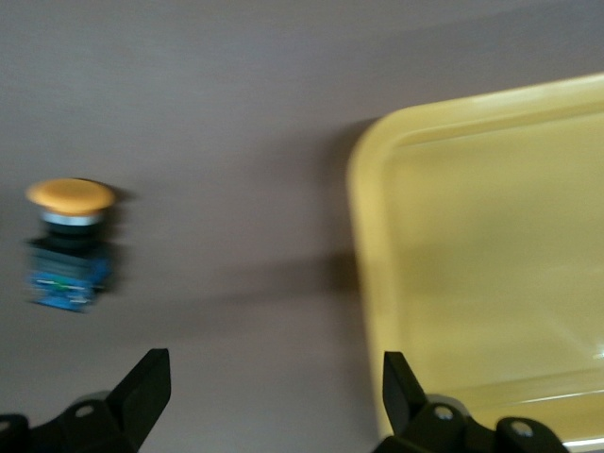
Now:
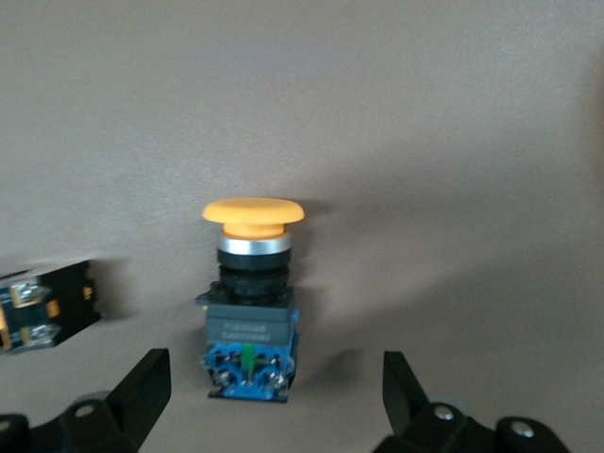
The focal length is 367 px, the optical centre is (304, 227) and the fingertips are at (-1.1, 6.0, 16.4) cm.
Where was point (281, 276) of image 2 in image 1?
[88, 239]
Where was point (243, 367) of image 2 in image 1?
[55, 289]
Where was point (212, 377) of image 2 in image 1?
[31, 291]
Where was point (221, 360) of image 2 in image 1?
[38, 282]
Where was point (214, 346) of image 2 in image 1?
[34, 274]
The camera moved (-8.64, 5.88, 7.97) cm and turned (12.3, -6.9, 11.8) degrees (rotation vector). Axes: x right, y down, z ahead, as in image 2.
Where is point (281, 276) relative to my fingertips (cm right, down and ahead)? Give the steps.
In image 1: (88, 239)
Lens distortion: small
Without the rotation = (88, 239) rotated by (-12.3, 6.9, -11.8) degrees = (151, 355)
Parallax in x = 151 − 281 = -130 px
Pixels from centre = 151 − 304 = -153 px
Depth = (focal length × move right − pixels from centre × move ahead) / parallax = (367 × (-8.64) − (-153) × 7.97) / (-130) = (-3170.88 − (-1219.41)) / (-130) = -1951.47 / (-130) = 15.0 cm
Right of the camera = (x − centre x) × depth / focal length = (281 − 304) × 15.0 / 367 = -0.9 cm
Down from the camera = (y − centre y) × depth / focal length = (276 − 227) × 15.0 / 367 = 2.0 cm
From the fingertips = (right, down, depth) − fingertips = (-0.9, 2.0, 15.0) − (-1.1, 6.0, 16.4) = (0.2, -4.0, -1.4) cm
Between the fingers? no
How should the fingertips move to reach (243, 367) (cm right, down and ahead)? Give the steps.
In image 1: (55, 289)
Lens distortion: small
Without the rotation = (55, 289) rotated by (-12.3, 6.9, -11.8) degrees = (125, 413)
Parallax in x = 125 − 243 = -118 px
Pixels from centre = 125 − 304 = -179 px
Depth = (focal length × move right − pixels from centre × move ahead) / parallax = (367 × (-8.64) − (-179) × 7.97) / (-118) = (-3170.88 − (-1426.63)) / (-118) = -1744.25 / (-118) = 14.8 cm
Right of the camera = (x − centre x) × depth / focal length = (243 − 304) × 14.8 / 367 = -2.5 cm
Down from the camera = (y − centre y) × depth / focal length = (367 − 227) × 14.8 / 367 = 5.6 cm
From the fingertips = (right, down, depth) − fingertips = (-2.5, 5.6, 14.8) − (-1.1, 6.0, 16.4) = (-1.4, -0.4, -1.6) cm
Between the fingers? yes
